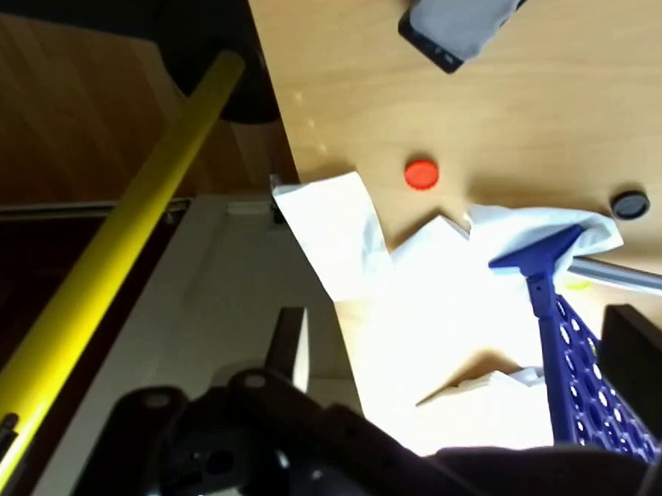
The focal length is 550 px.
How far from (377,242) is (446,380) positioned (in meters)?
0.283

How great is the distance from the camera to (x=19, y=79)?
1334 mm

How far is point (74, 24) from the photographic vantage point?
120.3 centimetres

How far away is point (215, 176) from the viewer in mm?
1477

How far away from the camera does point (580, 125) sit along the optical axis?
1.463ft

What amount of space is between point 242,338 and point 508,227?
72.8 cm

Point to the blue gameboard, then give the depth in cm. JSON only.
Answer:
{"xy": [551, 359], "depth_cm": 47.1}

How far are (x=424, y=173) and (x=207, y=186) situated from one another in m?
1.097

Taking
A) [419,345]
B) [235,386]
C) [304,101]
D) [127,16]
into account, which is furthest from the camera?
[127,16]

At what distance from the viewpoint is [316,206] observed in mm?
532

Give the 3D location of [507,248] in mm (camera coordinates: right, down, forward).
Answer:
(178, 1, 543)

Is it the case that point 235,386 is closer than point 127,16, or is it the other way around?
point 235,386

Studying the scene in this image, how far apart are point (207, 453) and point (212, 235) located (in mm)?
1298

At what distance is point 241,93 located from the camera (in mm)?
1233

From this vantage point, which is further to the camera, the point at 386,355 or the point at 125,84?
the point at 125,84

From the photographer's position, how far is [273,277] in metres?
1.255

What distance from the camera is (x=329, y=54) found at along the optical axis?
436mm

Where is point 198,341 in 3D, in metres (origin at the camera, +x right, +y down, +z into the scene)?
(-0.271, 0.191, 1.129)
